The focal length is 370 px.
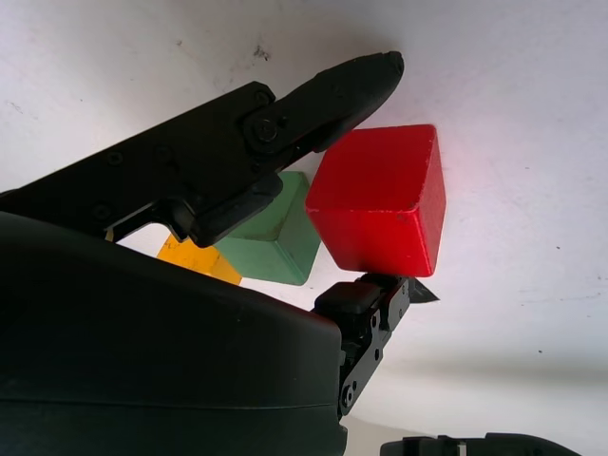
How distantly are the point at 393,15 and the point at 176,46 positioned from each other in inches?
3.91

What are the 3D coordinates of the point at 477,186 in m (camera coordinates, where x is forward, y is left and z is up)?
(0.182, -0.081, 0.021)

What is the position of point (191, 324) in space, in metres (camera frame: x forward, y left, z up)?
(0.060, 0.019, -0.015)

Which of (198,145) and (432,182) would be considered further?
(432,182)

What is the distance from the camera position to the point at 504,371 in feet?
1.234

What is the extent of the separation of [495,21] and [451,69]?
0.069ft

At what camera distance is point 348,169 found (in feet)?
0.502

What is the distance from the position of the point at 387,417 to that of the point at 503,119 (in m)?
0.866

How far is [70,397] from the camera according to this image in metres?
0.048

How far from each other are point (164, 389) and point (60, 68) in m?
0.225

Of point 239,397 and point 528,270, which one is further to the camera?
point 528,270

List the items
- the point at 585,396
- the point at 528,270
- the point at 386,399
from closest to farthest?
the point at 528,270 < the point at 585,396 < the point at 386,399

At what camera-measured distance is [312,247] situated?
0.209 m

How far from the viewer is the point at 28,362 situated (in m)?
0.045

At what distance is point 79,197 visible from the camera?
0.069 m

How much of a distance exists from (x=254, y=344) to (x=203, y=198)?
0.110 feet

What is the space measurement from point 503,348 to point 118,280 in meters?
0.353

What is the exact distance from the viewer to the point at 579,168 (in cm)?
15.6

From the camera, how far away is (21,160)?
0.327 metres

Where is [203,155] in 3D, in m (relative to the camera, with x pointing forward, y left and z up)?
(0.083, 0.024, 0.016)

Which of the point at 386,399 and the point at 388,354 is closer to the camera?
the point at 388,354

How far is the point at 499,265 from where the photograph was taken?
23.0 centimetres

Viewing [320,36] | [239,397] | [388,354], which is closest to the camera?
[239,397]
